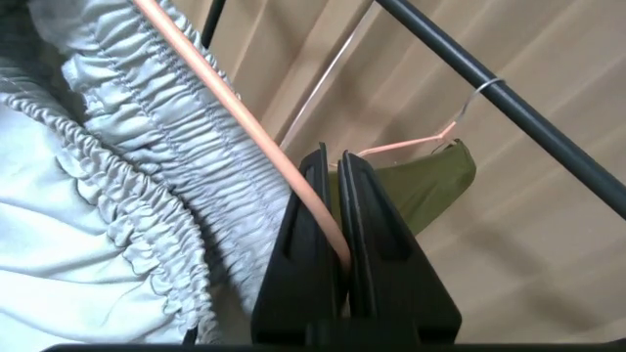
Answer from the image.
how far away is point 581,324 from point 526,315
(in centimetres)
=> Just about 9.4 cm.
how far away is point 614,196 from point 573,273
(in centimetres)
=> Just about 45.6 cm.
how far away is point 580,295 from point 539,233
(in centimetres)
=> Just about 16.4 cm.
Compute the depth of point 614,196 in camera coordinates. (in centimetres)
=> Roughly 27.3 cm.
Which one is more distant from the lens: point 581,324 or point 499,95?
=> Point 581,324, it's more distant.
